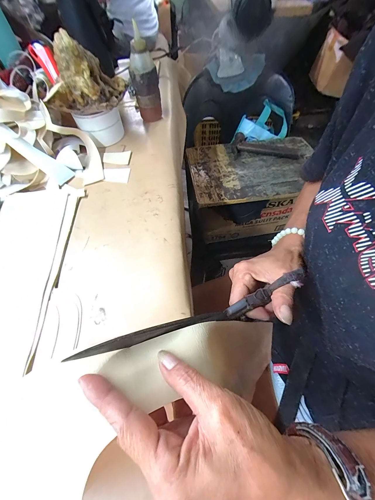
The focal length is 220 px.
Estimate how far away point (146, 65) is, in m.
0.403
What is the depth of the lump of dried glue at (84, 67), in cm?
36.2
